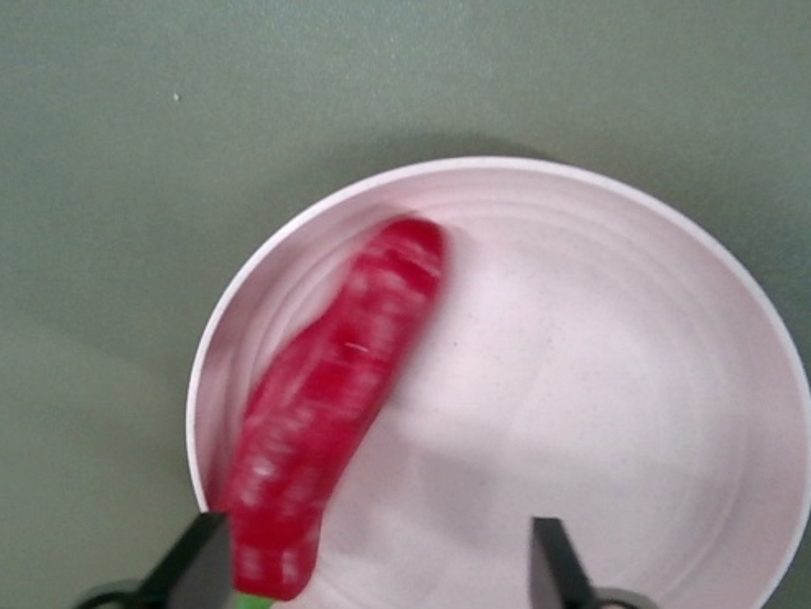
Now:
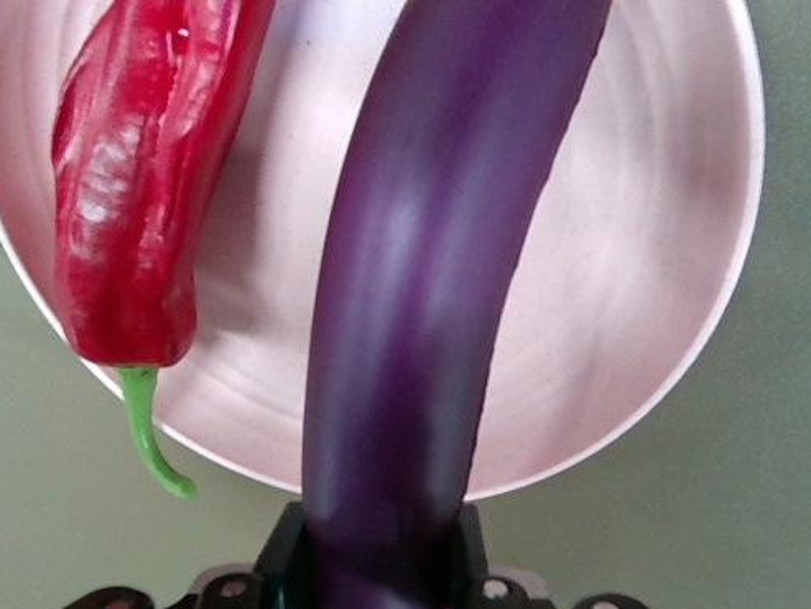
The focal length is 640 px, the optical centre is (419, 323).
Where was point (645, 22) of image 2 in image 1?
[710, 335]
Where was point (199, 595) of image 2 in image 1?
on the gripper
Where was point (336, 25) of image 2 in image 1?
[475, 333]
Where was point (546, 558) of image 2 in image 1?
out of view
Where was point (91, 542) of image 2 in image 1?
out of view
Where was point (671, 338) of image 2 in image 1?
[752, 563]
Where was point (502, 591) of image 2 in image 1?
on the gripper
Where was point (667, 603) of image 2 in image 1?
out of view
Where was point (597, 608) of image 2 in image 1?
on the gripper
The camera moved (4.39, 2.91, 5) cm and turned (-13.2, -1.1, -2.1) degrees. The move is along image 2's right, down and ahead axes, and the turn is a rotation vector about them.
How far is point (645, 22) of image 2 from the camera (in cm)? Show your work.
Match in image 1: (710, 335)
Lens distortion: small
Corrected for the turn = (710, 335) rotated by (13.2, 1.1, 2.1) degrees = (733, 196)
Disparity in y = 196 − 22 = 174 px
Pixels from centre = 196 − 323 = -127 px
Depth = (focal length × move down − pixels from centre × move ahead) ÷ disparity = (640 × 2.91 − (-127) × 5) ÷ 174 = (1862.4 − (-635)) ÷ 174 = 2497.4 ÷ 174 = 14.4 cm
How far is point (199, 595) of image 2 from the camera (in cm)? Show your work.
Match in image 1: it moves with the camera, so can't triangulate
Depth ≈ 11.7 cm
